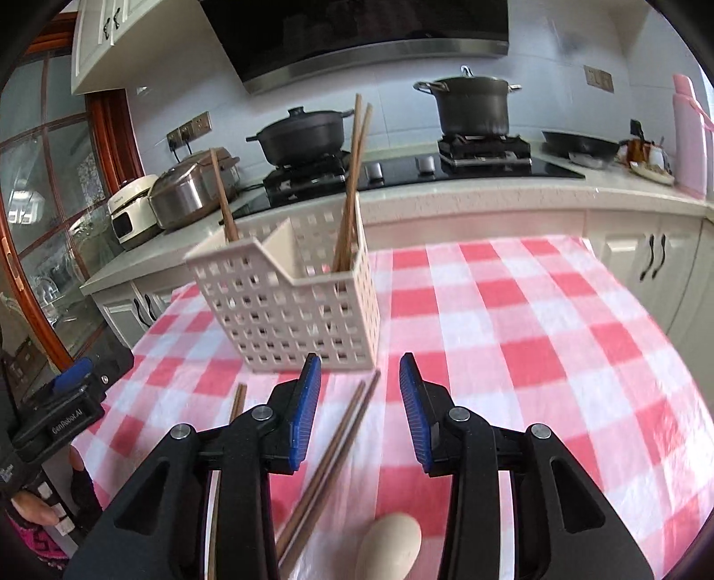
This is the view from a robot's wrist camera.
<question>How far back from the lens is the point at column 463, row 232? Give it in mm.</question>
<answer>434 mm.</answer>
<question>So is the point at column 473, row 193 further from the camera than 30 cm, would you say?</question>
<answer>Yes.</answer>
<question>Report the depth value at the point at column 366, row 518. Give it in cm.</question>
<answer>14.0 cm.</answer>
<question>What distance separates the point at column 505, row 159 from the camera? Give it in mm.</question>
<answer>530 mm.</answer>
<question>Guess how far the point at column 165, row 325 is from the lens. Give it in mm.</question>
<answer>425 mm.</answer>
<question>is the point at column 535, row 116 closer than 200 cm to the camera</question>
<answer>Yes.</answer>
